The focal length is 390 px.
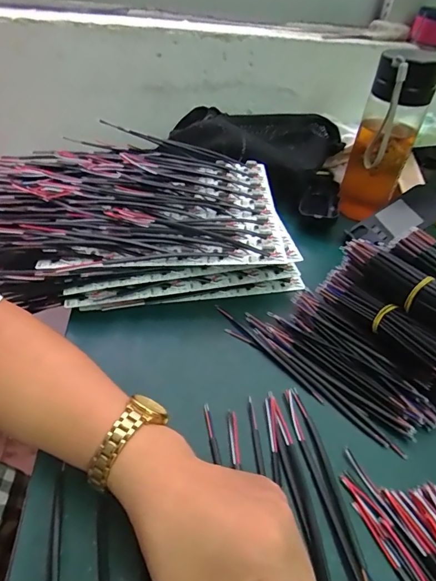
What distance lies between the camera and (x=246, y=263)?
383mm

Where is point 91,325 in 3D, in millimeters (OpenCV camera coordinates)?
(-122, 34, 381)

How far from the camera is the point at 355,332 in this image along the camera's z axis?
0.37 meters

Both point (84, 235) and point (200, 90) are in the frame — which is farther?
point (200, 90)

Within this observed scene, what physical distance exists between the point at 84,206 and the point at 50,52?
10.68 inches

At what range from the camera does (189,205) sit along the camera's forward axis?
435mm

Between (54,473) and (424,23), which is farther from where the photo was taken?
(424,23)

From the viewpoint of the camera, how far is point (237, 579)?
18.1 centimetres

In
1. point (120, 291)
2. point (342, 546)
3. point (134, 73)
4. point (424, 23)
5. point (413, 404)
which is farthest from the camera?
point (134, 73)

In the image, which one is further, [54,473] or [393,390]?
[393,390]

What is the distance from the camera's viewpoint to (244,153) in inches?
20.54

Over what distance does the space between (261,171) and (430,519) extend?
1.337 feet

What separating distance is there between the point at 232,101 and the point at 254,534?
0.57 meters

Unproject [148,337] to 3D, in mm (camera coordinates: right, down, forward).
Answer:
(-66, 45, 378)

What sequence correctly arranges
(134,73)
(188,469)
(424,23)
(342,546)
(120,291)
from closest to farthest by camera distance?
(188,469) → (342,546) → (120,291) → (424,23) → (134,73)

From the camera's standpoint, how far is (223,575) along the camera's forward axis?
18.3 centimetres

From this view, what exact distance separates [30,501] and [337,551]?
20.0cm

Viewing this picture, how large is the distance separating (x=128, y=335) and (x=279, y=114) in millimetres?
385

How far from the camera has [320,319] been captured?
38.7 centimetres

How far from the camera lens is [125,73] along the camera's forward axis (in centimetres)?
63.9

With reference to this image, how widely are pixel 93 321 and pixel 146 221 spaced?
0.364ft

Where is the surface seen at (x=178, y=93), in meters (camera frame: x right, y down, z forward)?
(-0.059, -0.294, 0.590)

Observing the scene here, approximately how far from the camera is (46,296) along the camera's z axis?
1.246 feet
